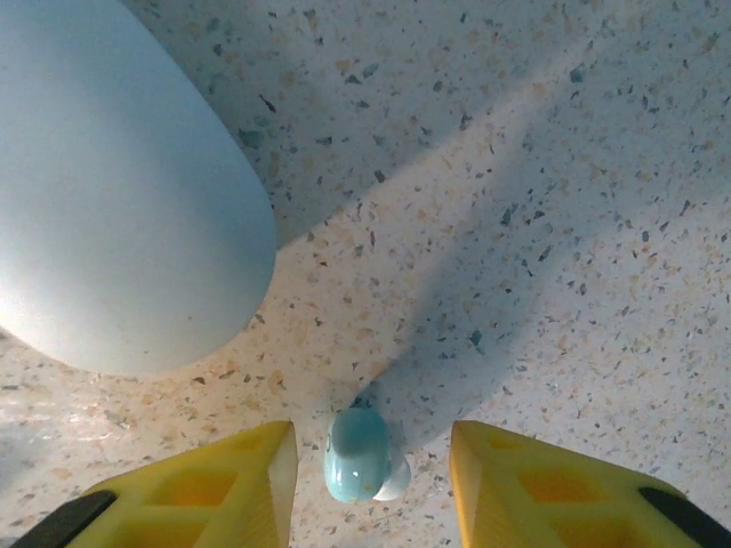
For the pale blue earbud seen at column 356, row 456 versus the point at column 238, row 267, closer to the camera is the point at column 238, row 267.
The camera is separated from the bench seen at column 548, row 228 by 11.4 centimetres.
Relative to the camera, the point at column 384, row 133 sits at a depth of 9.4 centimetres.
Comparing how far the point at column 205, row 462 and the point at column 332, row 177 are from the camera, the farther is the point at column 332, row 177.
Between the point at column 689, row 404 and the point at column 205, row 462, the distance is 16.0 centimetres.
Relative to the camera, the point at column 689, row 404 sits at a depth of 15.3 centimetres.
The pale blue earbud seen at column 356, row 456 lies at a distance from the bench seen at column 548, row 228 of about 7.3 centimetres.
